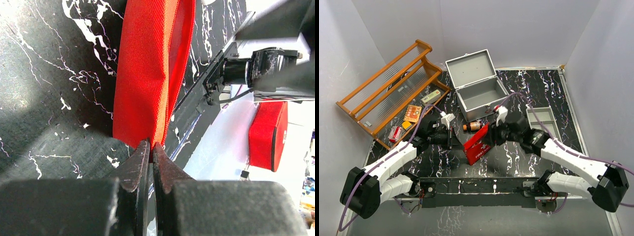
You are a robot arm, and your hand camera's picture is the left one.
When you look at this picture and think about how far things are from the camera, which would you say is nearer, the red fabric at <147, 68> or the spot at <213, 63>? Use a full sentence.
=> Comparing the red fabric at <147, 68> with the spot at <213, 63>, the nearer to the camera is the red fabric at <147, 68>.
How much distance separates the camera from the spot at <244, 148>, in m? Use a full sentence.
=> The distance between the lens and the spot at <244, 148> is 0.757 m.
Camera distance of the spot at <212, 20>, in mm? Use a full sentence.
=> In camera coordinates, the spot at <212, 20> has a depth of 429 mm.
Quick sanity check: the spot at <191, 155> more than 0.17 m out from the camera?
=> yes
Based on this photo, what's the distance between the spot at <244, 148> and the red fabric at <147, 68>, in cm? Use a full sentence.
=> The distance separating the spot at <244, 148> and the red fabric at <147, 68> is roughly 71.8 cm.
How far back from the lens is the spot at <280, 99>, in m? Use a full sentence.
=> The camera is separated from the spot at <280, 99> by 0.734 m.
